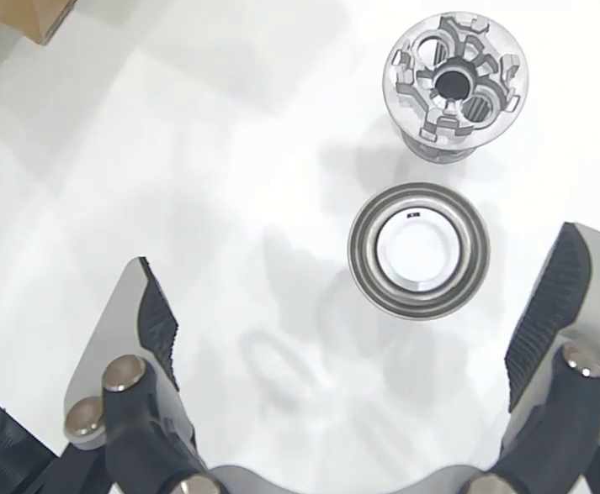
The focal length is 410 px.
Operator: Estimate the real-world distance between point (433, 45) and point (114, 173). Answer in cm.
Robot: 20.3 cm
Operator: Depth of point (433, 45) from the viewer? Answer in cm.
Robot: 14.7 cm
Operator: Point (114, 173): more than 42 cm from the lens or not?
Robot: No
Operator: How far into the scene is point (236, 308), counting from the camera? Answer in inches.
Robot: 9.5 in
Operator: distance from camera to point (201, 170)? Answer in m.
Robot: 0.245 m
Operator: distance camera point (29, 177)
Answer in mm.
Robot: 280 mm
